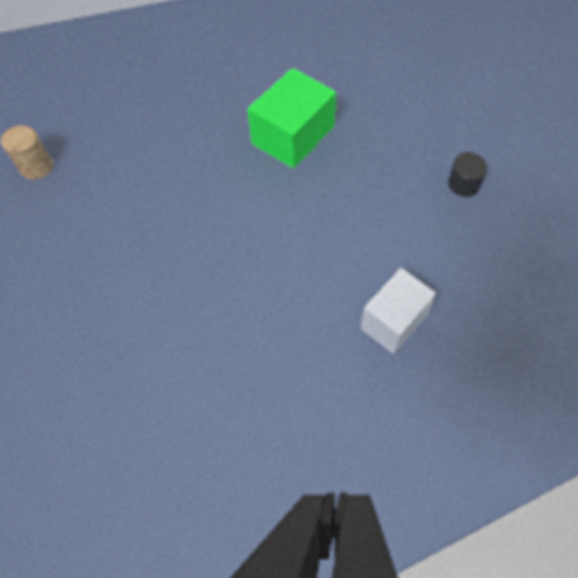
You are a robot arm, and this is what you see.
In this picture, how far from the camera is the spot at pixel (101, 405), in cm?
43.5 centimetres.
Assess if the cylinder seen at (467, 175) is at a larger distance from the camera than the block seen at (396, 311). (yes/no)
Yes.
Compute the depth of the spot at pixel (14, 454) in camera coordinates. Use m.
0.423 metres.
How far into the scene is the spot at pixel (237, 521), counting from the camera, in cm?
39.4 centimetres.
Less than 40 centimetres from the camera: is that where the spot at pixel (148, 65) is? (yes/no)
No.
